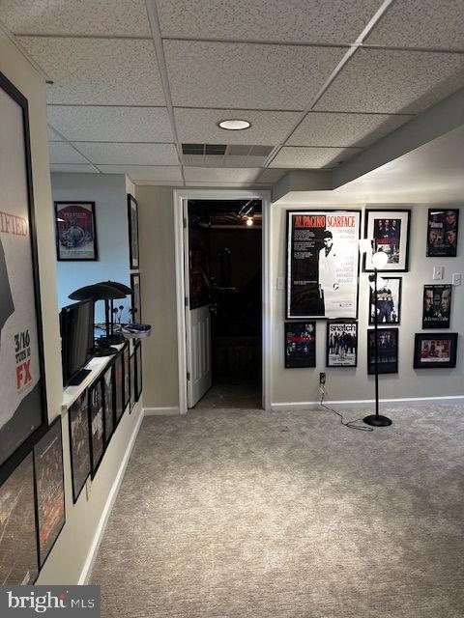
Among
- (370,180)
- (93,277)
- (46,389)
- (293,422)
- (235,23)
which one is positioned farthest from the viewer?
(293,422)

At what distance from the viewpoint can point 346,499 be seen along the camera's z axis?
239cm

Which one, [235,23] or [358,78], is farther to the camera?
[358,78]

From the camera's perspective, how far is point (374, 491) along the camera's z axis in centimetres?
247

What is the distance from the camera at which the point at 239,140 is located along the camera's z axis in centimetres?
216

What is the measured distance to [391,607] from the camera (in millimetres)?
1643

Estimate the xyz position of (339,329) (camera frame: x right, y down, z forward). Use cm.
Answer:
(110, 21, 382)

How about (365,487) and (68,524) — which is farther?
(365,487)

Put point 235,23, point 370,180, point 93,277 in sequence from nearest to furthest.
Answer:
1. point 235,23
2. point 370,180
3. point 93,277

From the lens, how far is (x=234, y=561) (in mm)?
1905

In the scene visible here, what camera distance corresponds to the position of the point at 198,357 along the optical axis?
4.13 m

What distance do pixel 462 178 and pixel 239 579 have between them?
268cm

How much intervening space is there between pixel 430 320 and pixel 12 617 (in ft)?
13.0

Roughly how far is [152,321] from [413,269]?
8.79 feet

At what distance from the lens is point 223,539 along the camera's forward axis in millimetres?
2064

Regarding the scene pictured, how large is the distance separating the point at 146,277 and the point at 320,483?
233cm

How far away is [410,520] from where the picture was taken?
86.4 inches

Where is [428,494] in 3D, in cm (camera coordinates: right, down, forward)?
(128, 121, 243)

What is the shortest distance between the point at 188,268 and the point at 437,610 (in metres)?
3.04

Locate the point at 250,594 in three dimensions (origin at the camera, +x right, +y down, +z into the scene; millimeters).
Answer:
(87, 1312, 1713)

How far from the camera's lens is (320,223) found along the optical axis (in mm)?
3643

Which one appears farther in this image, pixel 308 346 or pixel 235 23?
pixel 308 346

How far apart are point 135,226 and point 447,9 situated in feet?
9.14
